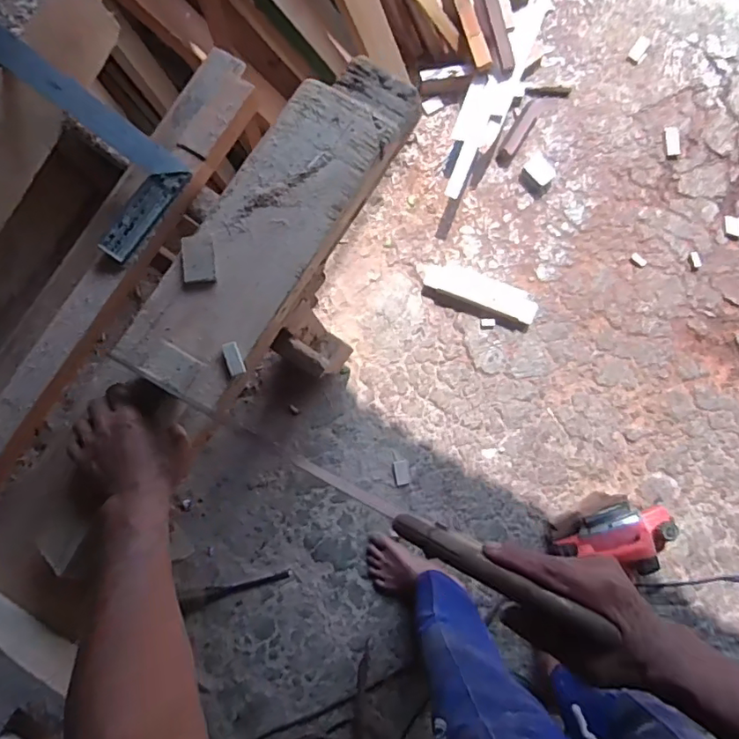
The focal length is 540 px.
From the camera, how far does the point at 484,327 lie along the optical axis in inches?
52.41

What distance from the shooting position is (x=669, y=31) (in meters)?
1.40

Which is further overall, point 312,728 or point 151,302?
point 312,728

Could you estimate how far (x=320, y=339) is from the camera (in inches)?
39.07

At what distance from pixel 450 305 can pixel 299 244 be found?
2.491 feet

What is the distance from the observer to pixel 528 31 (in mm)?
1362

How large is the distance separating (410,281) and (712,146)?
853mm

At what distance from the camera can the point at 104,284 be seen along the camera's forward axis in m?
0.71

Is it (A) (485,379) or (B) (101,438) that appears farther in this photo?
(A) (485,379)

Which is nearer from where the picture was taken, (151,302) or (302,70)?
(151,302)

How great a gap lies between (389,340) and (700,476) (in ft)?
2.62

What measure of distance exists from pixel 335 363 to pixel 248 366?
2.146 feet

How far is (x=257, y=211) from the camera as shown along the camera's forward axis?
25.25 inches

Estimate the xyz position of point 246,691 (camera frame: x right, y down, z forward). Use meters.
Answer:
(-0.272, 0.712, 1.204)

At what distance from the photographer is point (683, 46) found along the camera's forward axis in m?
1.40

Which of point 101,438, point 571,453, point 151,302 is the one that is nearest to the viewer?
point 101,438

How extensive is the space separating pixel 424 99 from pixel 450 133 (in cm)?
11.9

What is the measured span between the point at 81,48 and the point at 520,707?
1056 mm

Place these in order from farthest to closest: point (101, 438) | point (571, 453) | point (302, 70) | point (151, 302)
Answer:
1. point (571, 453)
2. point (302, 70)
3. point (151, 302)
4. point (101, 438)

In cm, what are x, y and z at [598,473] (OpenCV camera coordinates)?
(54.3, 24.6, 127.5)

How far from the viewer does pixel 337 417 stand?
1.30 meters

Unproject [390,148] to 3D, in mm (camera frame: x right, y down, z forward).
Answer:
(26, -276, 668)

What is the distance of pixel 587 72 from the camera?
4.604ft
